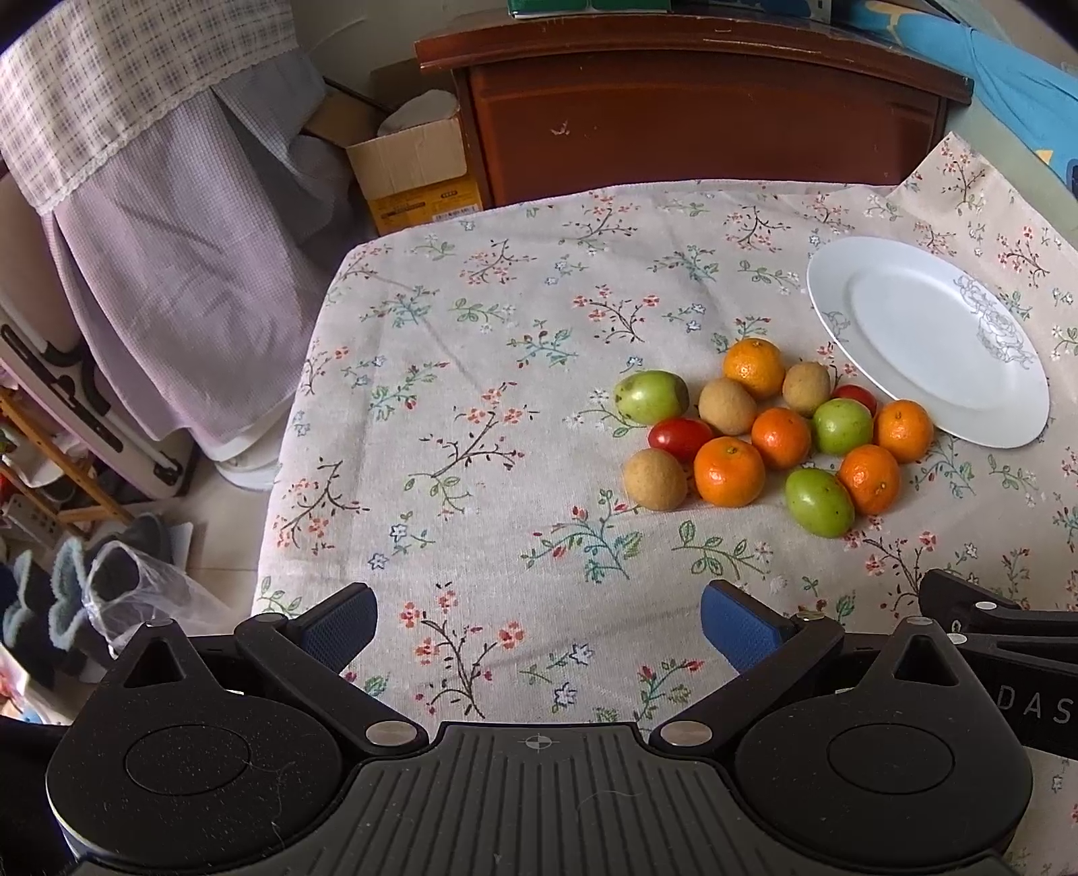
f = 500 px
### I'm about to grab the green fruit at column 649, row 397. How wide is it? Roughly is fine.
~1 in.

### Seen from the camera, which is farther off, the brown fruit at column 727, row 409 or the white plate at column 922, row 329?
The white plate.

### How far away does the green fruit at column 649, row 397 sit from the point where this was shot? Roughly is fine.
~9 in.

